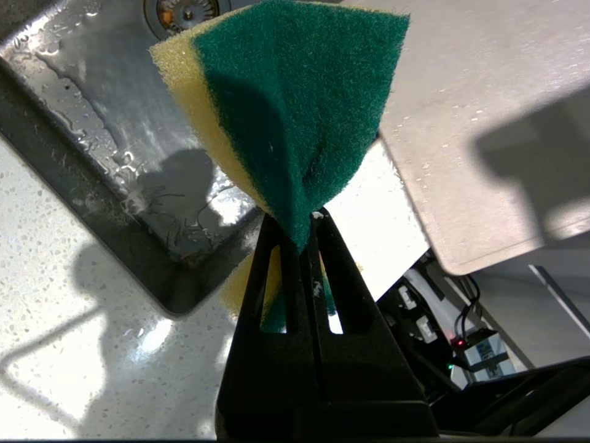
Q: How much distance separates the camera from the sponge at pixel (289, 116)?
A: about 87 mm
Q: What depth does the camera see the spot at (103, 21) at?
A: about 517 mm
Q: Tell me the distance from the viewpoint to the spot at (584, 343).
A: about 917 mm
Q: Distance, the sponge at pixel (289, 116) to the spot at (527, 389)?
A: about 587 mm
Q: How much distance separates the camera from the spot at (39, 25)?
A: about 497 mm
